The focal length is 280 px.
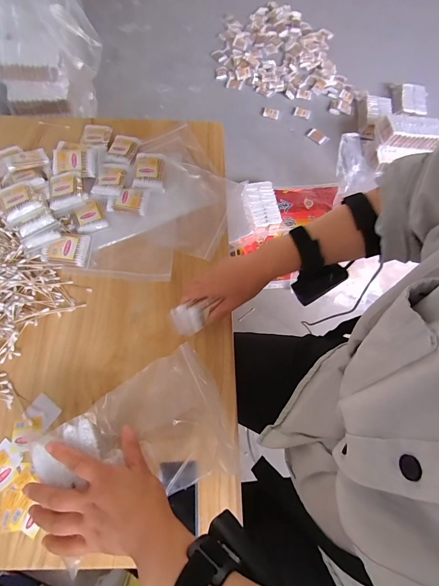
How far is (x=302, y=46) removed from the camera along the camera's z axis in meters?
1.695

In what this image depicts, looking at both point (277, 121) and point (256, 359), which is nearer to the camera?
point (256, 359)

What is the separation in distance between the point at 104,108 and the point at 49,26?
0.346 meters

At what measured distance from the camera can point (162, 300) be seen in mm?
457

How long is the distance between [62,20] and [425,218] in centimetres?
139.5

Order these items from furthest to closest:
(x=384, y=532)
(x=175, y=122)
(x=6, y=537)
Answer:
(x=175, y=122) → (x=6, y=537) → (x=384, y=532)

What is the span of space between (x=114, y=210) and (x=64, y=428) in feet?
1.208

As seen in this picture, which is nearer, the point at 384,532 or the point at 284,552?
the point at 384,532

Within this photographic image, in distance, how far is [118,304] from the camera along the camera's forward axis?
1.505 ft

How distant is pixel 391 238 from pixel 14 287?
52.9 cm

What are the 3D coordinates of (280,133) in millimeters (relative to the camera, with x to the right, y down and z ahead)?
(294, -802, 1412)

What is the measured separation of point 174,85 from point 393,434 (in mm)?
1814

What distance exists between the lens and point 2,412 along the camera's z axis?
390 millimetres

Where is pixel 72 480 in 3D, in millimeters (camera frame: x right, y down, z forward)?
(-168, 208, 310)

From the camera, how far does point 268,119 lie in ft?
4.685

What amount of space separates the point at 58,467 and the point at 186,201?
45.5 cm

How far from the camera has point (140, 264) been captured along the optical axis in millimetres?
487

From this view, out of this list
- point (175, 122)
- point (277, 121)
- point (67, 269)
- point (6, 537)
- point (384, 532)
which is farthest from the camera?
point (277, 121)

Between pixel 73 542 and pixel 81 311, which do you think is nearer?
pixel 73 542

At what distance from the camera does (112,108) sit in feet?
4.233

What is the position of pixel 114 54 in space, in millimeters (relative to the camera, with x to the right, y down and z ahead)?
(-615, -1375, 1535)

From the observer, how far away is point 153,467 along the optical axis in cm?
38.2

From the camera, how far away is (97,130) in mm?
577
